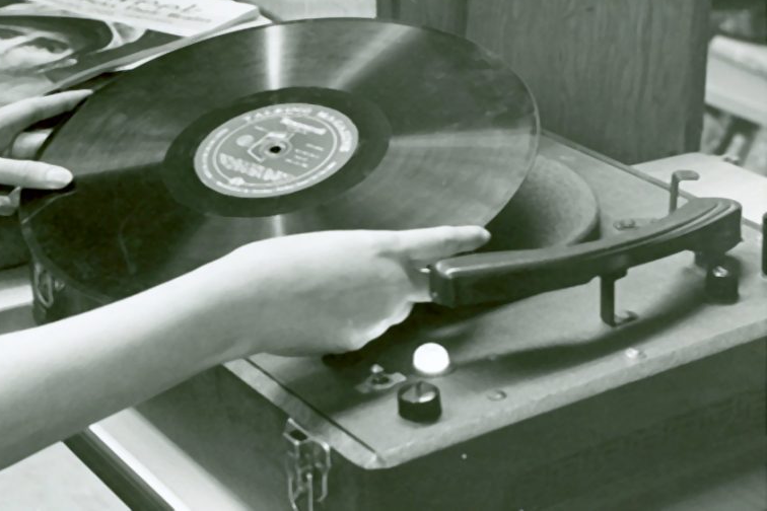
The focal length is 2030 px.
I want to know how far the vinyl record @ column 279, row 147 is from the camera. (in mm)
It's 1114 millimetres away.

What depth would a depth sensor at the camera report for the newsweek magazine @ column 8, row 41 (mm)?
It's 1352 millimetres away.

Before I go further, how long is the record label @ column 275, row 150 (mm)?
I'd guess 92 millimetres.

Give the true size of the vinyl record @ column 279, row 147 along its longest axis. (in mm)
Approximately 283 millimetres.

